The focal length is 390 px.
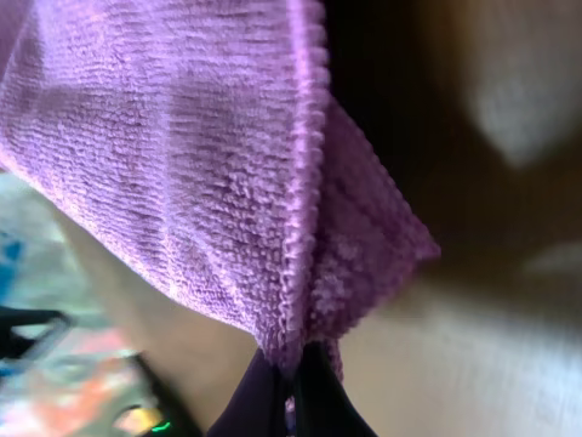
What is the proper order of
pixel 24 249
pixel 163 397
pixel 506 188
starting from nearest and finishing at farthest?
pixel 506 188
pixel 163 397
pixel 24 249

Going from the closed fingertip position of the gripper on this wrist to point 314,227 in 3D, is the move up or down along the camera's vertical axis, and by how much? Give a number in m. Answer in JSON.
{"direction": "up", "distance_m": 0.032}

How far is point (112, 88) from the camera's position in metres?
0.130

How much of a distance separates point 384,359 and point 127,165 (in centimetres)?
10.0

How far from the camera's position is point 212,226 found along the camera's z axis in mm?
103

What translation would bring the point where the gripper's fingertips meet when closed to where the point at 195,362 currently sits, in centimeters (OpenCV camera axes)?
(-7.9, 8.8, 23.7)

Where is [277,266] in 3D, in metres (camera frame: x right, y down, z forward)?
(-0.003, 0.011, 0.092)

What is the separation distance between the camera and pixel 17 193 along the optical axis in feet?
3.470

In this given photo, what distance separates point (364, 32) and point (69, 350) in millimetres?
1417

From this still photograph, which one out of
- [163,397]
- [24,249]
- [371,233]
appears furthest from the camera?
[24,249]

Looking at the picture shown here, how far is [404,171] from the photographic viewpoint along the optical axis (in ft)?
0.265

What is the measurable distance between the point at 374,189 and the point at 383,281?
0.067 feet

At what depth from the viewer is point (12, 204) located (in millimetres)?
1061

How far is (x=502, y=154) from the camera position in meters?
0.063

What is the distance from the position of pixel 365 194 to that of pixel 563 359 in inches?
1.87

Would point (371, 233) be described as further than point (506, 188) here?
Yes

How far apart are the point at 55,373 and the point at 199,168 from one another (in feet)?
4.609

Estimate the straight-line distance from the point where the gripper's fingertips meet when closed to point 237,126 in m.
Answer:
0.059

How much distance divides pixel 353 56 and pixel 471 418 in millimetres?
88

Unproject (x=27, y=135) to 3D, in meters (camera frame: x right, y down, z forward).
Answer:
(-0.107, -0.034, 0.156)

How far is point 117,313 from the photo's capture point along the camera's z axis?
2.418 feet

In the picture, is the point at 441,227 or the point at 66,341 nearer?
the point at 441,227

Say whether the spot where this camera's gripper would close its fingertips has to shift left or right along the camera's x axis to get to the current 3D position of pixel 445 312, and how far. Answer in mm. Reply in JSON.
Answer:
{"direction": "right", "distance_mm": 36}

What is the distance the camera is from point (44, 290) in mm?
1147

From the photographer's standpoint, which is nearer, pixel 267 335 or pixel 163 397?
pixel 267 335

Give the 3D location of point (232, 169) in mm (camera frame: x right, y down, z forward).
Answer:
(-15, -12, 98)

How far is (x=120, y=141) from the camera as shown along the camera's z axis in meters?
0.128
